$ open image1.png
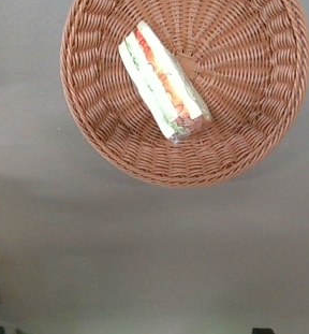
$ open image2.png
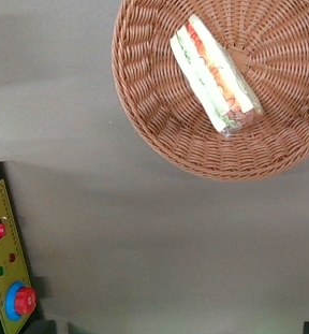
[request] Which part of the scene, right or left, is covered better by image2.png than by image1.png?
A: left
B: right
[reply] A
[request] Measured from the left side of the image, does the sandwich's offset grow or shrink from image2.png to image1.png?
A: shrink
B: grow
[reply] A
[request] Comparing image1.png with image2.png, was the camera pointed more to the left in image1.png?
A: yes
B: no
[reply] B
